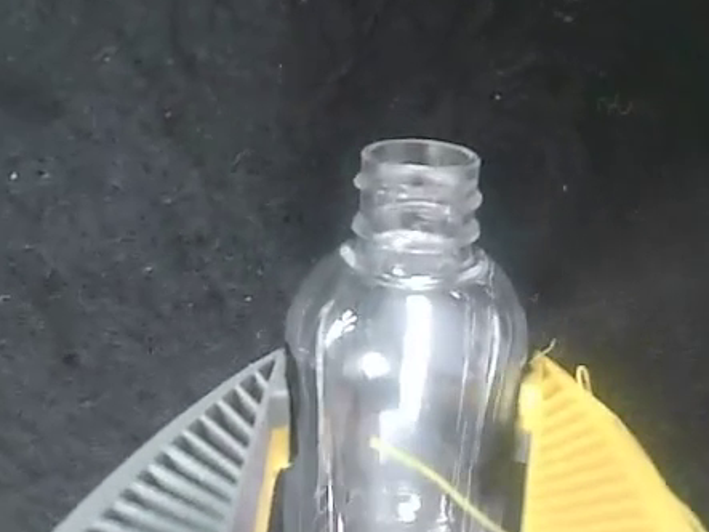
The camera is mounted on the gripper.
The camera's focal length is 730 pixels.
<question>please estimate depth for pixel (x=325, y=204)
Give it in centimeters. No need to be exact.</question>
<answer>13cm</answer>
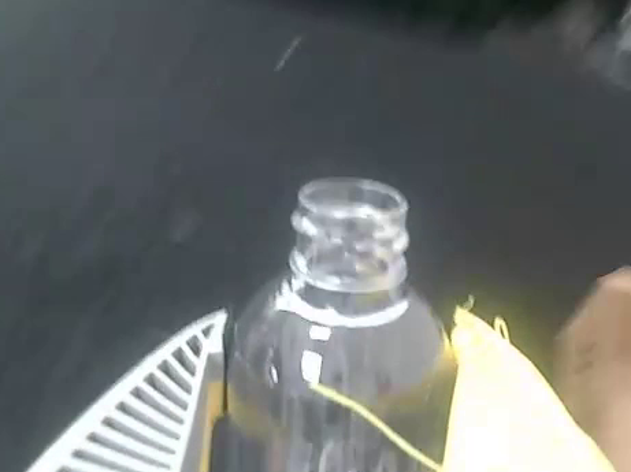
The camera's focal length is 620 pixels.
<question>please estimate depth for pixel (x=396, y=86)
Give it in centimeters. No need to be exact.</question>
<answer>40cm</answer>
